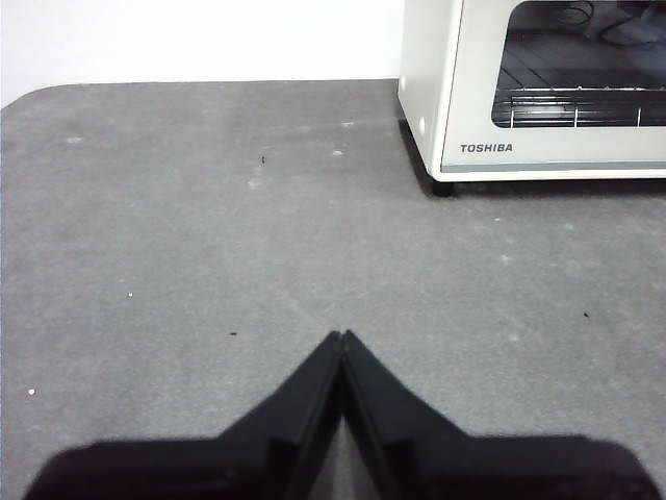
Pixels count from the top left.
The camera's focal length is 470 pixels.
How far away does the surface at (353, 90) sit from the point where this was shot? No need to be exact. 0.65 m
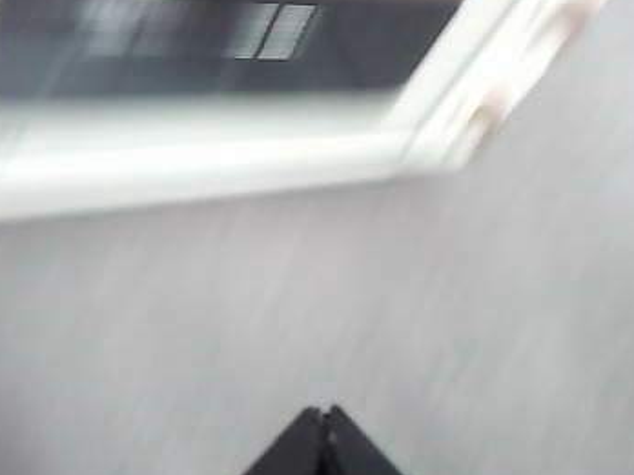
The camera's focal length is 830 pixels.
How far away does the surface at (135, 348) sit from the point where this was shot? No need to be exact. 0.39 m
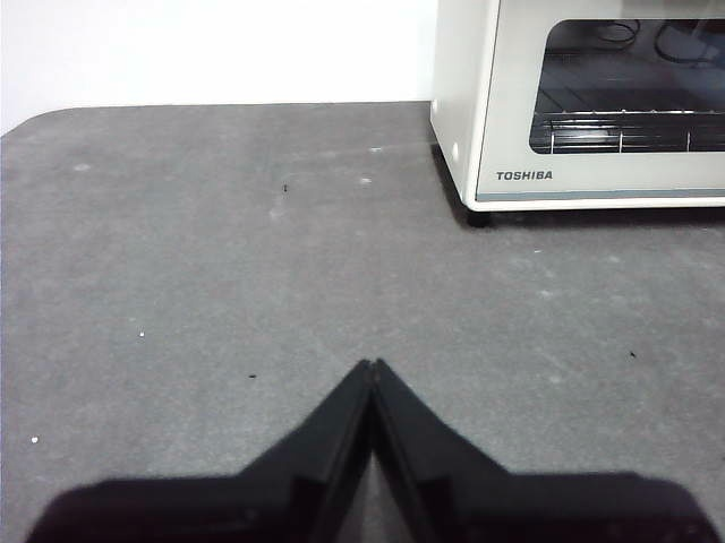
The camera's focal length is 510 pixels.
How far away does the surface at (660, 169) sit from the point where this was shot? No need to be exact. 0.38 m
